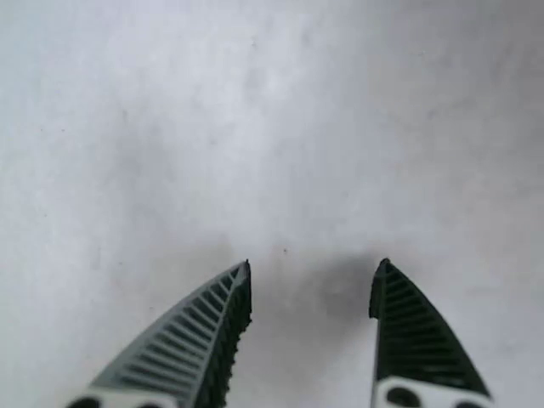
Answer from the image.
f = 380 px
**Question:** Which one is deeper in the image, point (280, 57) or point (70, 128)?
**Answer:** Point (70, 128)

**Question:** Guess how far point (406, 327) is from the lens. In mm, please.
**Answer:** 92 millimeters

**Question:** Please verify whether the lens is less than 200 millimeters from point (272, 306). True or false?
**Answer:** True

**Question:** Measure point (272, 306) to point (331, 55), straight line. In mm, please.
**Answer:** 93 millimeters

**Question:** Tell me how far into the scene point (266, 203) sits, measured from the camera. In mm, please.
**Answer:** 143 millimeters

